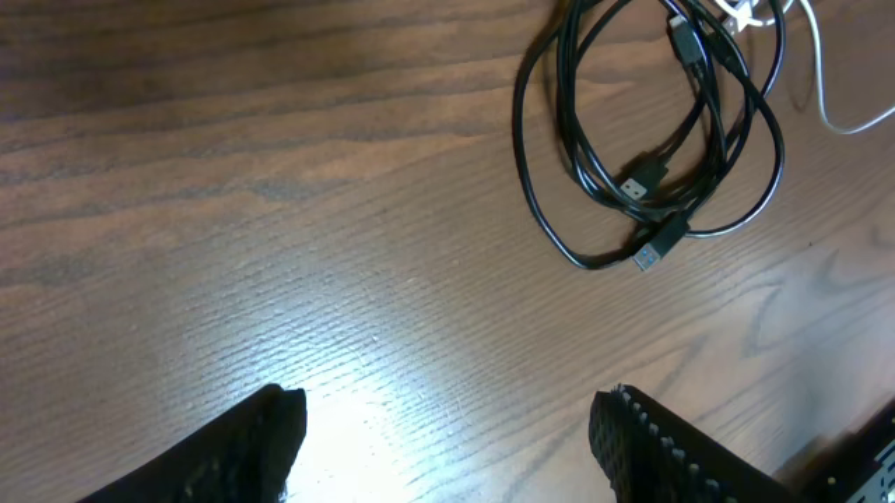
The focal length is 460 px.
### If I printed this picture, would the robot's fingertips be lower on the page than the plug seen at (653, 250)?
Yep

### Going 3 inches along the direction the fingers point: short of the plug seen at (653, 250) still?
Yep

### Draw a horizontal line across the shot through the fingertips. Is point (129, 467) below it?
Yep

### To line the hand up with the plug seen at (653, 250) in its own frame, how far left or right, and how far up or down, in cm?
Right 12.0 centimeters, then down 4.5 centimeters

